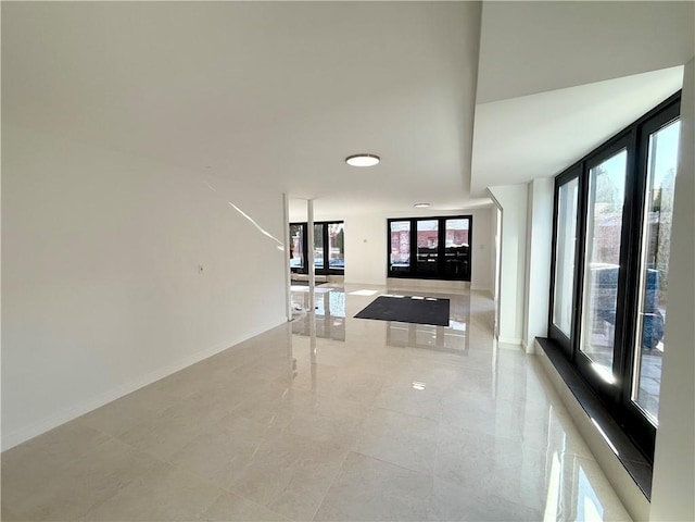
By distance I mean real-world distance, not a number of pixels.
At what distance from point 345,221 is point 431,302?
14.3ft

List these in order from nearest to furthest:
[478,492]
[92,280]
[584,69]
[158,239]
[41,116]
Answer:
1. [584,69]
2. [478,492]
3. [41,116]
4. [92,280]
5. [158,239]

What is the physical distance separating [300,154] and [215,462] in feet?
8.45

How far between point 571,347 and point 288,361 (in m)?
3.02

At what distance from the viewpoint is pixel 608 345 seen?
2.20 metres

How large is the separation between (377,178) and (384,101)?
2140mm

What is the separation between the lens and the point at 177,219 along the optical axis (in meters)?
3.17

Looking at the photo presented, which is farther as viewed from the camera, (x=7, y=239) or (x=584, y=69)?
(x=7, y=239)

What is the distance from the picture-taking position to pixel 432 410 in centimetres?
237

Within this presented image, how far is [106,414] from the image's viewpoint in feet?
7.80

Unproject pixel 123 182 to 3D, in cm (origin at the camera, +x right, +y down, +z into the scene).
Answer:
(-212, -75, 267)

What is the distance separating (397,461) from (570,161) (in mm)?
3004

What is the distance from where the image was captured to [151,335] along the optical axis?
116 inches

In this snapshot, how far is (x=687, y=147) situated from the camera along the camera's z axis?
107cm

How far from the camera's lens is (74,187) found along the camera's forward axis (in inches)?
92.0

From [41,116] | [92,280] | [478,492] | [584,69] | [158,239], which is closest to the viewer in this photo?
[584,69]

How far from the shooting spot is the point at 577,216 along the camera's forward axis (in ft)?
9.37

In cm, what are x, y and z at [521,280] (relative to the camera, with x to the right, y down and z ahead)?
(235, 26, 380)

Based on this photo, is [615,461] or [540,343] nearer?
[615,461]

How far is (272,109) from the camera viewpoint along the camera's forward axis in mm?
1825

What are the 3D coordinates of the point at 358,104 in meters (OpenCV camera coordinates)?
(0.07, -0.99, 1.79)

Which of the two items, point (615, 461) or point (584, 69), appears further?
point (615, 461)

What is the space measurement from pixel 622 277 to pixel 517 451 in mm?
1389
